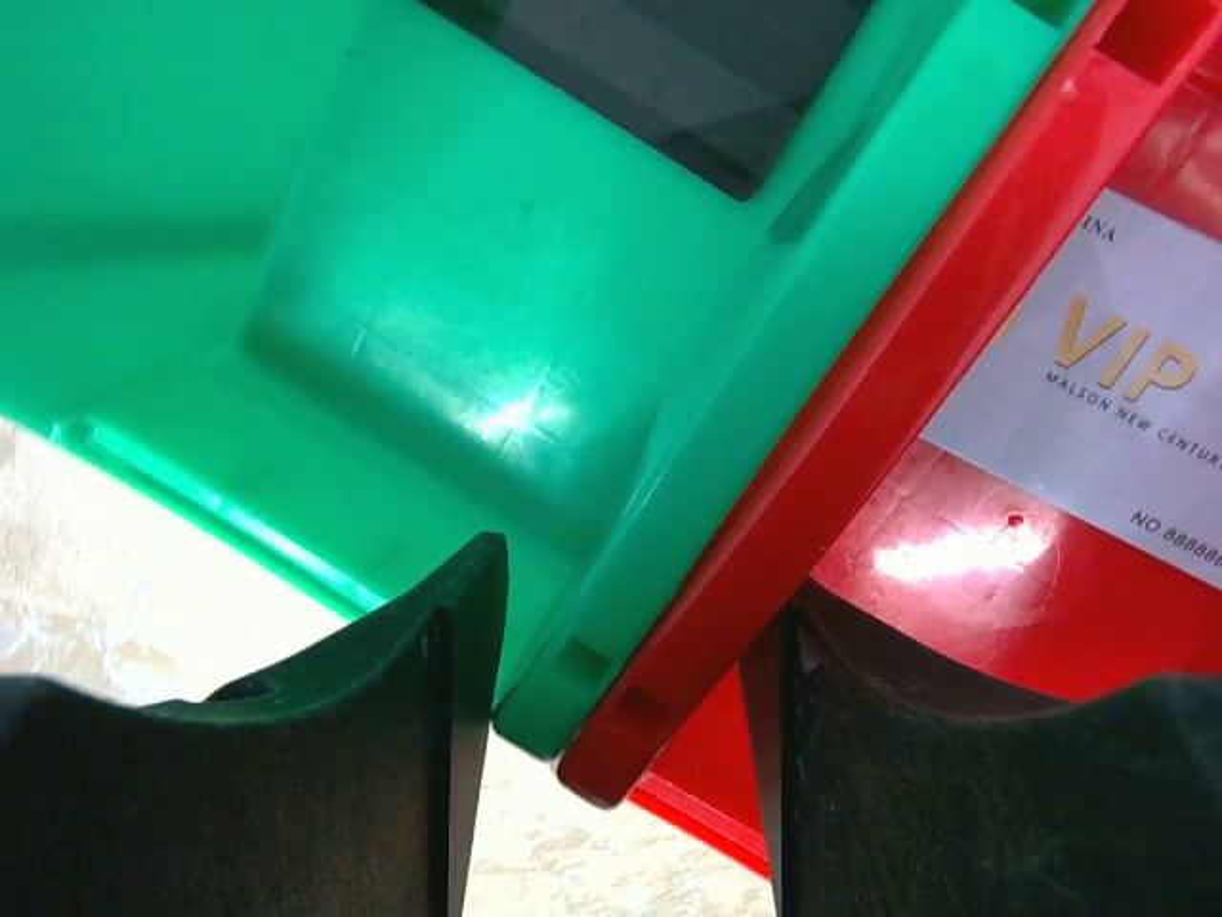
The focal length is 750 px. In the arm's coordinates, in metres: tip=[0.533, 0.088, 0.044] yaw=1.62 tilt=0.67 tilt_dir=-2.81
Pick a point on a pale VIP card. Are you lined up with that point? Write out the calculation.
Pale VIP card: pixel (1089, 405)
Spot straight below the gripper: (617, 548)
Offset right in the image ~ 0.092 m
Offset up in the image ~ 0.026 m
Image right, in the arm's axes = (cos(yaw), sin(yaw)) = (cos(1.62), sin(1.62)) = (-0.049, 0.999)
Image up, in the arm's axes = (-sin(yaw), cos(yaw)) = (-0.999, -0.049)
Move = offset right * image right + offset up * image up = 0.092 * (-0.049, 0.999) + 0.026 * (-0.999, -0.049) = (-0.030, 0.091) m
Target = tip + move = (0.533, 0.088) + (-0.030, 0.091) = (0.503, 0.179) m
Distance to move = sqrt((-0.030)**2 + 0.091**2) = 0.096 m
Lined up (within 0.02 m)? 0.096 >= 0.02, so no
